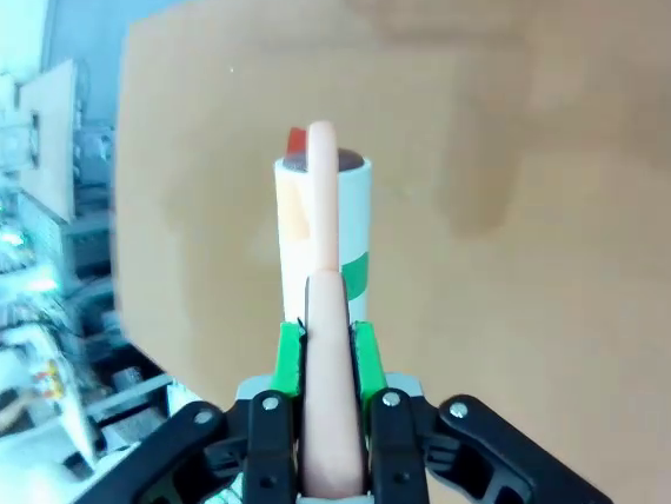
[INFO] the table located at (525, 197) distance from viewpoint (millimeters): 295
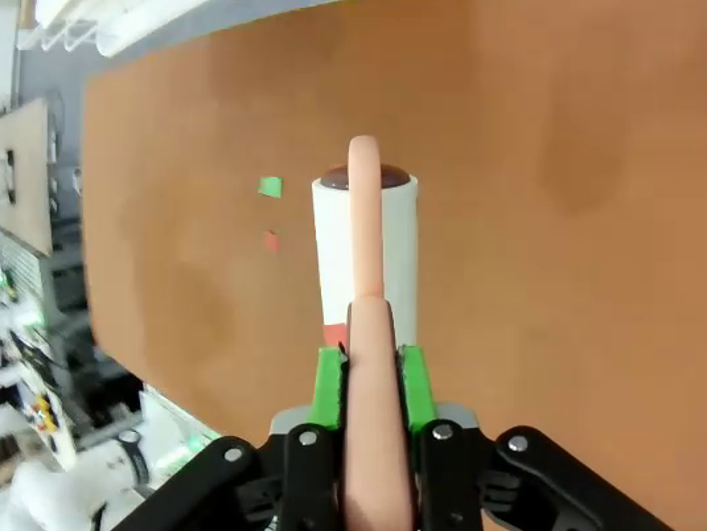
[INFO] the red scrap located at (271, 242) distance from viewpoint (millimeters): 548
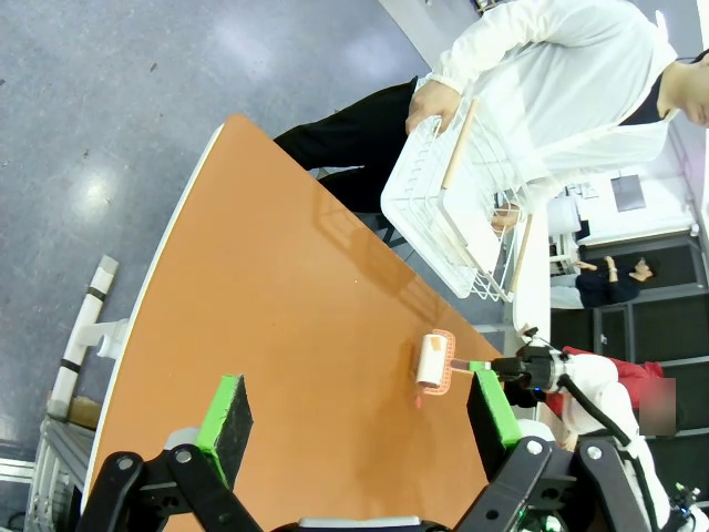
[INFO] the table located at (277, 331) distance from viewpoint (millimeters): 543
